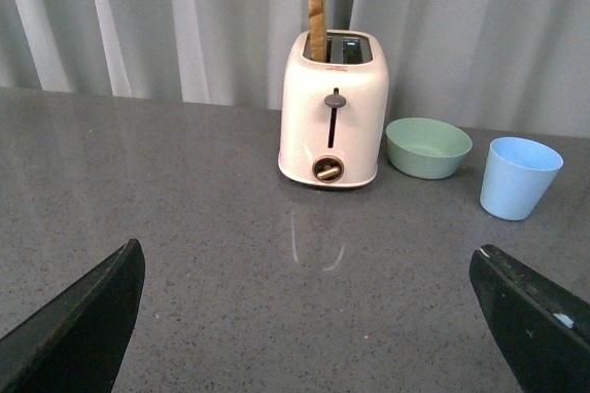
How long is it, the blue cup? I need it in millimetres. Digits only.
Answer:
106
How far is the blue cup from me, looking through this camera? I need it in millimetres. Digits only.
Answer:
465
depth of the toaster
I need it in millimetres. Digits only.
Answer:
470
